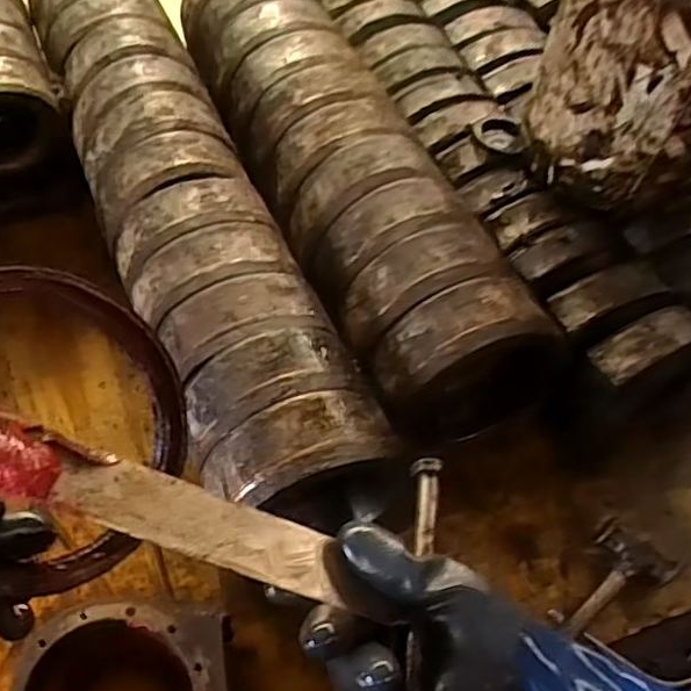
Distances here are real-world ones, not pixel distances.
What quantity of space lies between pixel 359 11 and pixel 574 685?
119.2 cm

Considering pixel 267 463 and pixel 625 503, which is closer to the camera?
pixel 267 463

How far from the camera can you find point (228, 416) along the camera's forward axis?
2.431 feet

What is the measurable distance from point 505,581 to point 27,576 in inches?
28.52

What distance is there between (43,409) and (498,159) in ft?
2.372

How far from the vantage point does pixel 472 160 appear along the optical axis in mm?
1085

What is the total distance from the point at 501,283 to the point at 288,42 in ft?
1.680

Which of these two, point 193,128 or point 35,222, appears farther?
point 35,222

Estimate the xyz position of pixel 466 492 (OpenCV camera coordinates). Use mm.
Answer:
(157, 208, 958)

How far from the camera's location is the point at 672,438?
1.005 m

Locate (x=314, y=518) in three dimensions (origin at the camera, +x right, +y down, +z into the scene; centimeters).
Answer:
(-4.0, 21.1, 81.5)

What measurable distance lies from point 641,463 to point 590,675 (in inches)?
28.98

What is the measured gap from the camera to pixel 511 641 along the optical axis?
0.312 metres

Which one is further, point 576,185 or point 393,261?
point 576,185

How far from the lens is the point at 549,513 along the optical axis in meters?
0.912

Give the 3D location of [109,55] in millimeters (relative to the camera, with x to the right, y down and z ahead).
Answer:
(-348, -399, 1072)

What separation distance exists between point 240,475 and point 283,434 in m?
0.063

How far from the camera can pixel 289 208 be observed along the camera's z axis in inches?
40.79

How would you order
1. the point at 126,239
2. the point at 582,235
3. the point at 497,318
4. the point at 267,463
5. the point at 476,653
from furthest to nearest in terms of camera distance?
the point at 582,235 → the point at 126,239 → the point at 497,318 → the point at 267,463 → the point at 476,653

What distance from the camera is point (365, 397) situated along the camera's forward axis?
2.527 feet

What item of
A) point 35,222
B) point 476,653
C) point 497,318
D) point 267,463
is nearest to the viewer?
point 476,653

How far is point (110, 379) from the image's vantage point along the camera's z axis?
997mm

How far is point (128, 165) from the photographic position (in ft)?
3.119
